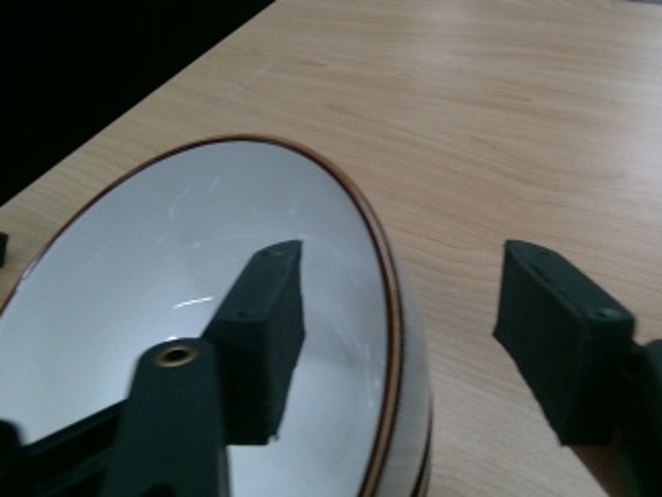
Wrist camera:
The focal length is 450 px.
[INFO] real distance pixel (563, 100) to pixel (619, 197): 104 mm.
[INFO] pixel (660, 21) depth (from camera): 371 mm.
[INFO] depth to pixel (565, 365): 72 mm.
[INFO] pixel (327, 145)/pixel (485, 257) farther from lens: Pixel (327, 145).
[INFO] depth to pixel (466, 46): 389 mm.
